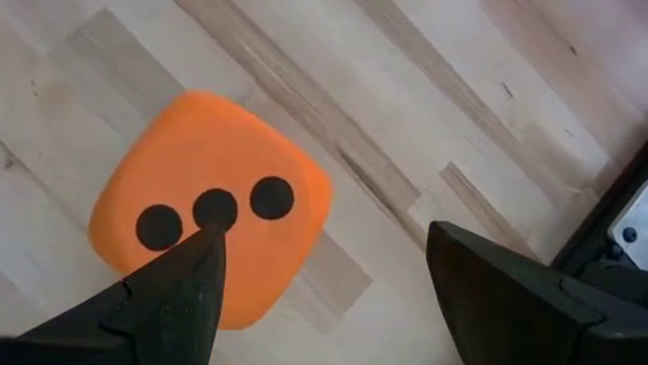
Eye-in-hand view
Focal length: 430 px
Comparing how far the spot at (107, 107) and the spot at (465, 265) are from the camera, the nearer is the spot at (465, 265).
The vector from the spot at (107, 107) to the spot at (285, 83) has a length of 100 millimeters.
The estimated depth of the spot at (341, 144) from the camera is 260 millimeters.
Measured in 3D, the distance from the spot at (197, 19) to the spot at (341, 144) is 109 millimeters.
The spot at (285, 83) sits 253 millimeters from the camera.
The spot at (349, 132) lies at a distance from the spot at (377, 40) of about 60 millimeters.
